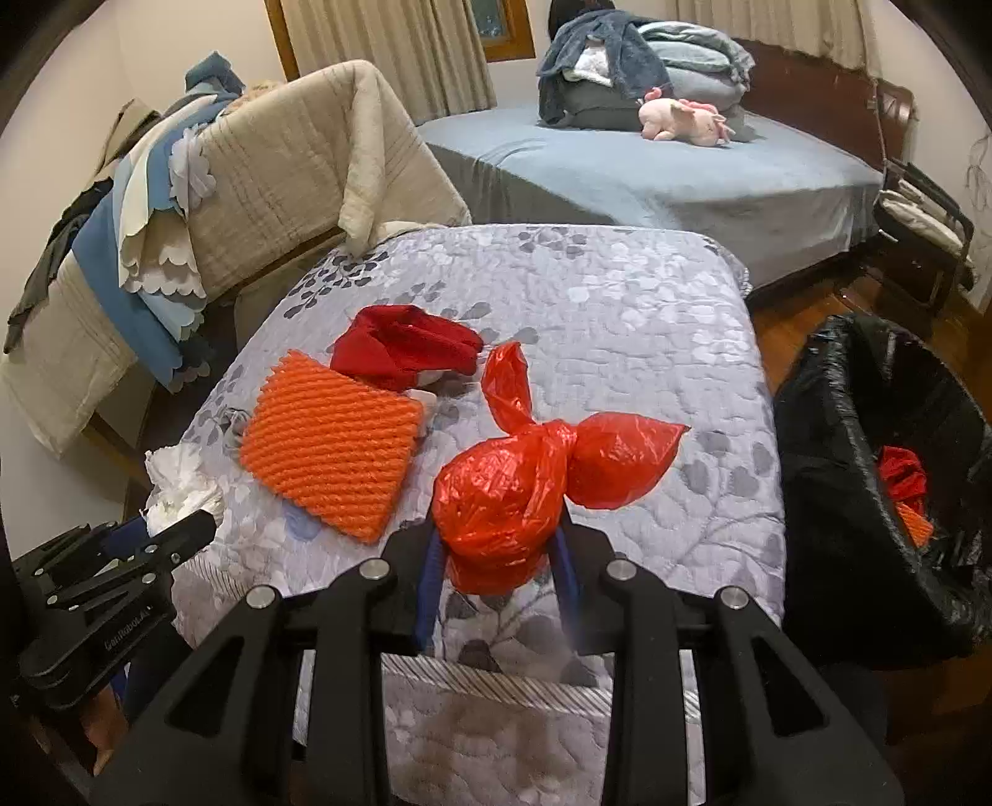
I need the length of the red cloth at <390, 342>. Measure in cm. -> Maybe 9.7cm.
